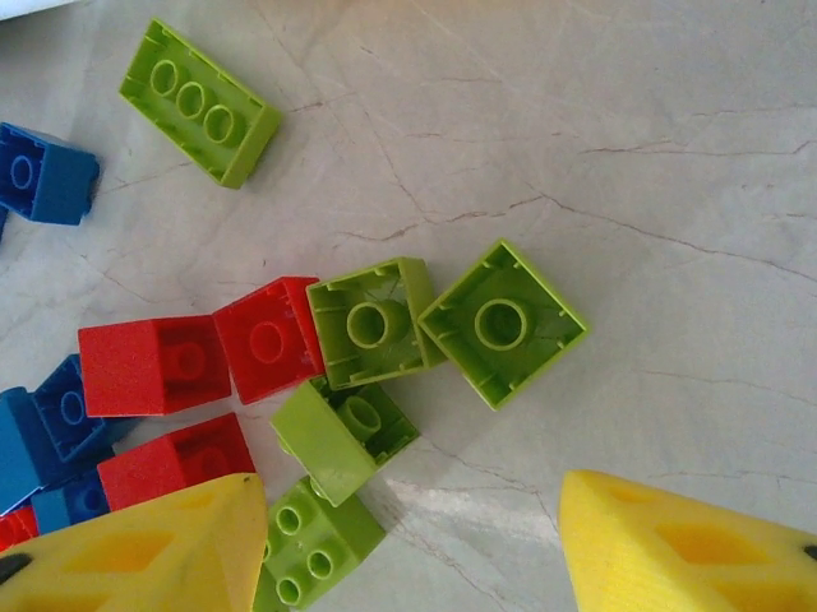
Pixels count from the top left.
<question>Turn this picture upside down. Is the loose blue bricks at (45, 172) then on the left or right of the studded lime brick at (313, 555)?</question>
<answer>Right.</answer>
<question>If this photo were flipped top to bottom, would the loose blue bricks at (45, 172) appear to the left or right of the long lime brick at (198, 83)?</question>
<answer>Left.</answer>
